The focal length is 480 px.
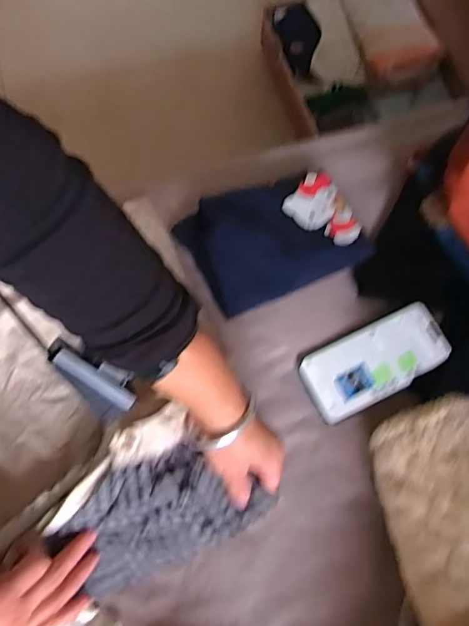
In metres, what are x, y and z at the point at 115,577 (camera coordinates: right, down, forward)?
(-0.109, 0.243, 0.441)

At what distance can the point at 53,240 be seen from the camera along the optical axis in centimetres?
26.6

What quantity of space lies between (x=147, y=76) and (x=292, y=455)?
1.38m

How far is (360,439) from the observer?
0.50 metres

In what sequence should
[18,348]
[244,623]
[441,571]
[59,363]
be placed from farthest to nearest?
1. [18,348]
2. [244,623]
3. [441,571]
4. [59,363]

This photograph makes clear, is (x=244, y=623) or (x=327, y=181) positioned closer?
(x=244, y=623)

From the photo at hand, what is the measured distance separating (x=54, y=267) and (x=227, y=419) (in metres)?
0.18

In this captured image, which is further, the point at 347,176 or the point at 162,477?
the point at 347,176

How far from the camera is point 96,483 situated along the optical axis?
1.384ft

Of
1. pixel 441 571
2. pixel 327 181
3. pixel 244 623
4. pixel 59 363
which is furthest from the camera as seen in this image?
pixel 327 181

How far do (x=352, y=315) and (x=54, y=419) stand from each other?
0.34 m

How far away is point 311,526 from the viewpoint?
1.574ft

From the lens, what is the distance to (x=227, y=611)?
452mm

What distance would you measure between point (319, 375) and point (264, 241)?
157 mm

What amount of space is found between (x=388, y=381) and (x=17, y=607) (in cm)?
39.7

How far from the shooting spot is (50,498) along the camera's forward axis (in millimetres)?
439

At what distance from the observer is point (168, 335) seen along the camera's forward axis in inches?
12.60

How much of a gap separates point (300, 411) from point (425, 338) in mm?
162

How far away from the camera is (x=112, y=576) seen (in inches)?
17.36

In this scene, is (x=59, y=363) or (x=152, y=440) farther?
(x=152, y=440)

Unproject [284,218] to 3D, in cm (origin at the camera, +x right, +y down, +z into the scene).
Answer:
(5.8, -10.8, 55.4)

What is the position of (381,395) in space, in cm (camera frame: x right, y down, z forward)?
(15.8, 8.9, 51.6)

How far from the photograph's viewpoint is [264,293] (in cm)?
52.0
